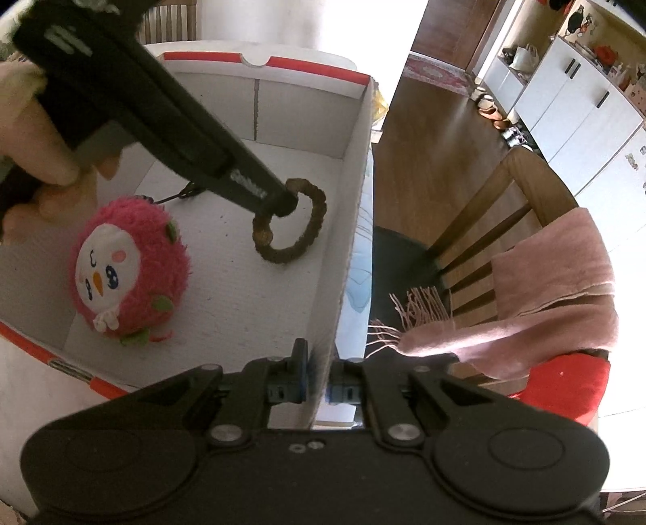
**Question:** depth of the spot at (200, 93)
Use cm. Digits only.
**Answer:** 25.4

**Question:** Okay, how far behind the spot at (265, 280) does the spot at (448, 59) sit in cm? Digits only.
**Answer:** 199.0

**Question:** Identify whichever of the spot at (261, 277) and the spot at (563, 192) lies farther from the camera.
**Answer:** spot at (563, 192)

